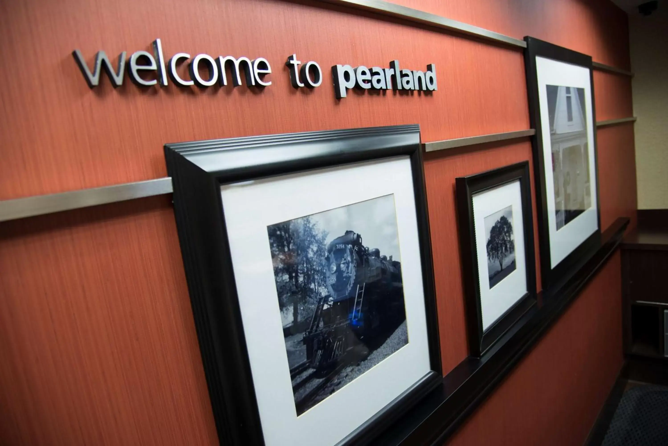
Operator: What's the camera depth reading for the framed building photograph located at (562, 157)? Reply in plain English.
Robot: Measured from the camera, the framed building photograph located at (562, 157) is 192.3 centimeters away.
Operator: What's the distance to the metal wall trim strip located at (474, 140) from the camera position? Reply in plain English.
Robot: The metal wall trim strip located at (474, 140) appears at a camera distance of 137.0 centimeters.
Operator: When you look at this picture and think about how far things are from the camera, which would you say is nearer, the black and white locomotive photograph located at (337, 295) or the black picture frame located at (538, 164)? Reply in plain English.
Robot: Comparing the black and white locomotive photograph located at (337, 295) and the black picture frame located at (538, 164), the smaller distance from the camera belongs to the black and white locomotive photograph.
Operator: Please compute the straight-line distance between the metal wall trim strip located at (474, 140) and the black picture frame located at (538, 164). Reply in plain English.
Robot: Taking depth into account, the metal wall trim strip located at (474, 140) and the black picture frame located at (538, 164) are 47.5 centimeters apart.
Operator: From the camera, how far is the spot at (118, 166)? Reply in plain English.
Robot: In this image, the depth of the spot at (118, 166) is roughly 75.8 centimeters.
